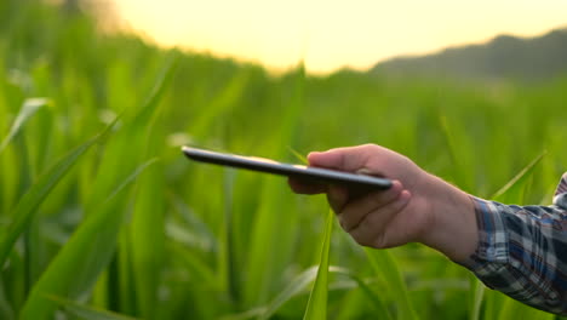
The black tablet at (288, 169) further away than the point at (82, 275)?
no
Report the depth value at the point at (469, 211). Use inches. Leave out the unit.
38.3
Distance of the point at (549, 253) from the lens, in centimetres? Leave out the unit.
98.6
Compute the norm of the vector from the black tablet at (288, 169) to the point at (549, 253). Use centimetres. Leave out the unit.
29.3
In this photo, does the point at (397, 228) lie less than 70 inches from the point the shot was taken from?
yes
